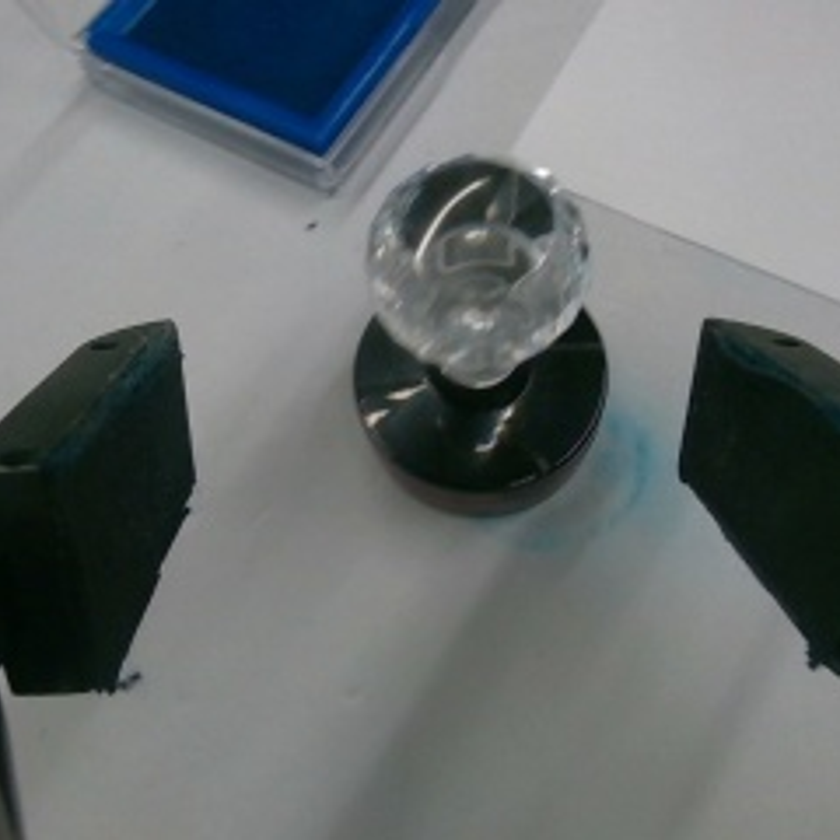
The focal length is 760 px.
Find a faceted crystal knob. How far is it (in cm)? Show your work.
Location: (477, 250)
Endpoints: (405, 182), (548, 345)
Span in pixels = √((548 − 405)² + (345 − 182)²) = 217 px
True span ≈ 3.5 cm
Distance = focal length × true span / span in pixels = 760 × 3.5 / 217 = 12.3 cm
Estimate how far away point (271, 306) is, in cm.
19.3
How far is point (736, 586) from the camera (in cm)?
15.9
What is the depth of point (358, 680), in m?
0.159
